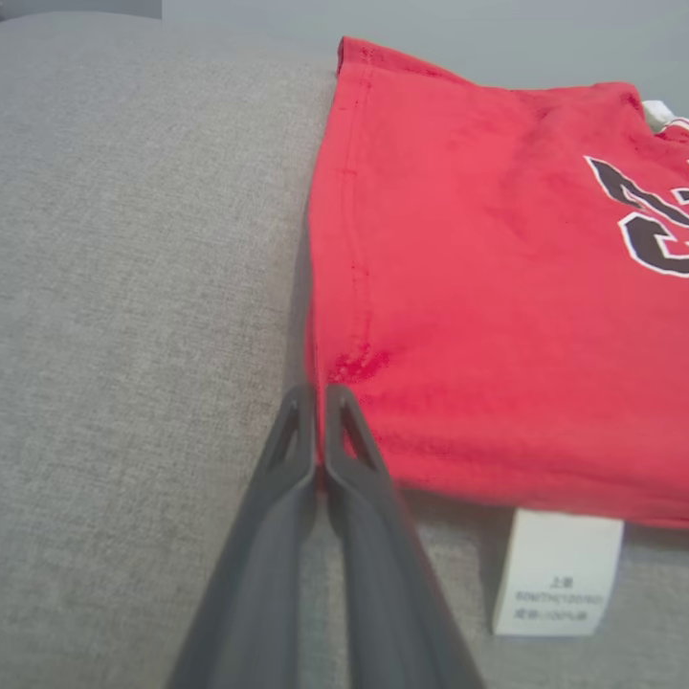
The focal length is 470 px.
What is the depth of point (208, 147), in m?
0.208
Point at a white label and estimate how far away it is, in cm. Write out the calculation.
Pixel: (564, 548)
Endpoints: (549, 635), (567, 514)
Apparent size = sqrt((567 - 549)^2 + (635 - 514)^2) = 122 px
Physical size: about 2.9 cm
Depth = focal length * physical size / apparent size = 470 * 2.9 / 122 = 11.2 cm
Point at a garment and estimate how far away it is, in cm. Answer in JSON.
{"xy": [628, 314], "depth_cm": 16.9}
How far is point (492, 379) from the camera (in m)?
0.136
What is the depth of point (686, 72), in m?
0.574
